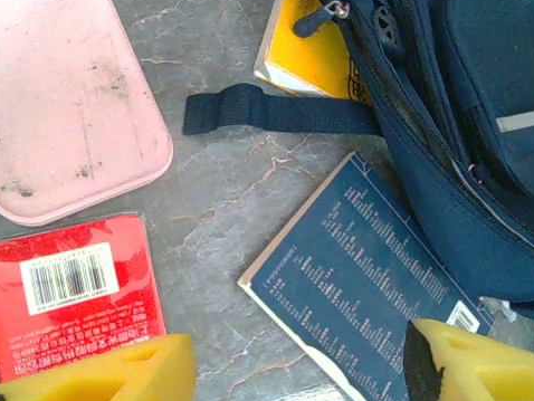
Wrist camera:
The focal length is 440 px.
tool tip to the yellow book at pixel (304, 51), distance please
A) 13 cm
B) 24 cm
C) 7 cm
D) 4 cm
Answer: B)
